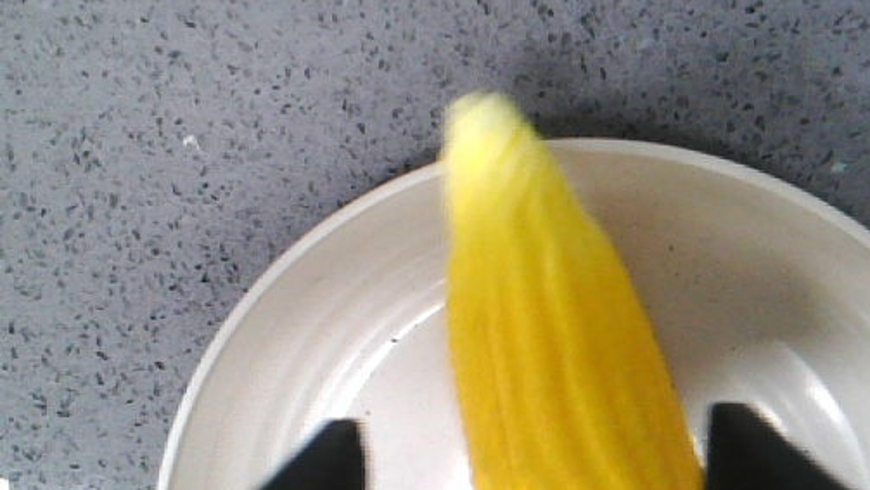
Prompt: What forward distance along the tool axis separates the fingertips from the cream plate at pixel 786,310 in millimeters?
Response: Roughly 68 millimeters

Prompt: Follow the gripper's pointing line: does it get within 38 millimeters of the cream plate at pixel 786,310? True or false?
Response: False

